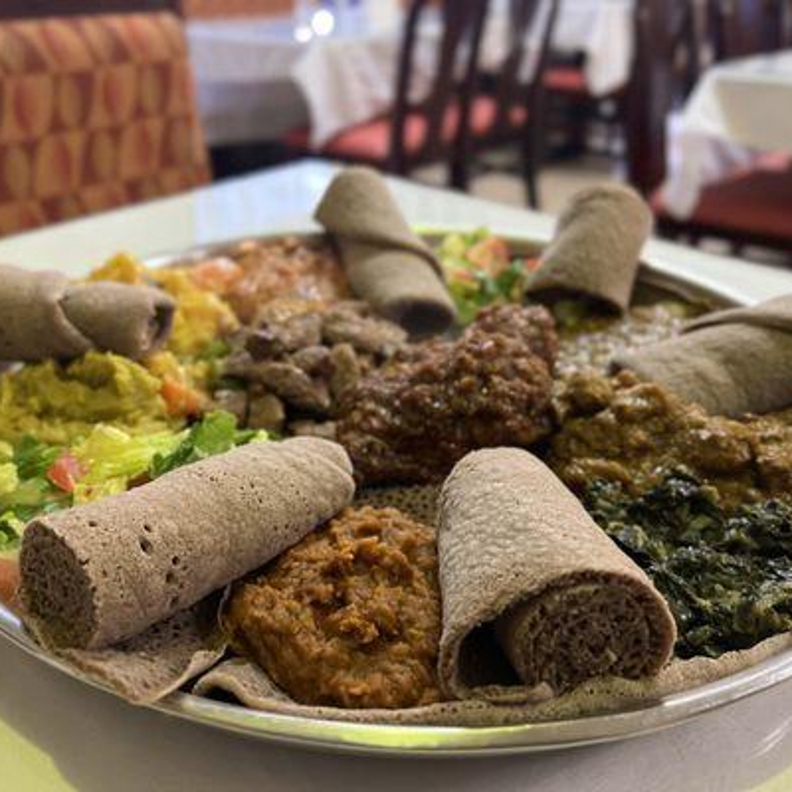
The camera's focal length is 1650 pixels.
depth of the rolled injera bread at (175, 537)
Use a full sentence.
In camera coordinates, the rolled injera bread at (175, 537) has a depth of 472 mm.
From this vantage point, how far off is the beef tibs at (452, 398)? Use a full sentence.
Looking through the camera, the beef tibs at (452, 398) is about 595 mm away.
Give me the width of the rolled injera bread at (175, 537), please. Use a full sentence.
The width of the rolled injera bread at (175, 537) is 36 mm.
